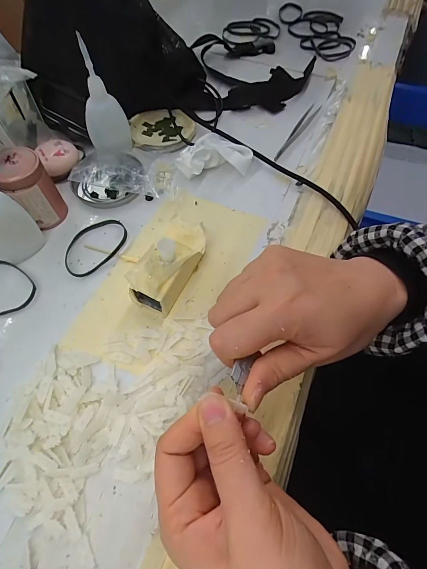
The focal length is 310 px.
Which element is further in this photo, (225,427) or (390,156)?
(390,156)

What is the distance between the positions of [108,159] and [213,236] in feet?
0.516

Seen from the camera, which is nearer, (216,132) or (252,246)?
(252,246)

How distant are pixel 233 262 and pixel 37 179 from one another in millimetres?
194

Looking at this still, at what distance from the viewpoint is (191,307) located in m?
0.274

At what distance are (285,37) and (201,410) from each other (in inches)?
24.39

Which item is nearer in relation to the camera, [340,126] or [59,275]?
[59,275]

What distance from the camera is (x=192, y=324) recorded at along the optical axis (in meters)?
0.264

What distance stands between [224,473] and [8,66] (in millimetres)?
413

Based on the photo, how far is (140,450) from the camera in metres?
0.216

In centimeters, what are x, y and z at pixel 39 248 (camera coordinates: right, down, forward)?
(-17.2, -3.6, 30.6)

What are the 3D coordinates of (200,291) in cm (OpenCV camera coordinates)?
(-1.2, 0.7, 28.2)

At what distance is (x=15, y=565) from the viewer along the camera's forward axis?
0.188 metres

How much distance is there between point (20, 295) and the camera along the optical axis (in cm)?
27.7

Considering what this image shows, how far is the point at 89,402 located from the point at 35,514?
0.072 m

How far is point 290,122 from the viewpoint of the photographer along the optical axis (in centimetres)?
40.8

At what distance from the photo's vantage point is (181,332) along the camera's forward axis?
10.18 inches

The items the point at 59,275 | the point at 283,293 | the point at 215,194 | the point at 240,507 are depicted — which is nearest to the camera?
the point at 240,507

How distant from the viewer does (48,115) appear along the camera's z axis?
39.3cm

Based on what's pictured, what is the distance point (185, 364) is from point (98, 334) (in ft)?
0.262

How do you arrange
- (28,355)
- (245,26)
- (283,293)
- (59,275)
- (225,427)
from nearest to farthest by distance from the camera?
(225,427), (283,293), (28,355), (59,275), (245,26)

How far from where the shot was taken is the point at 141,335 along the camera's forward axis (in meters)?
0.260

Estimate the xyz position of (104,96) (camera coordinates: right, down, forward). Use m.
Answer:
(-0.114, -0.196, 0.324)
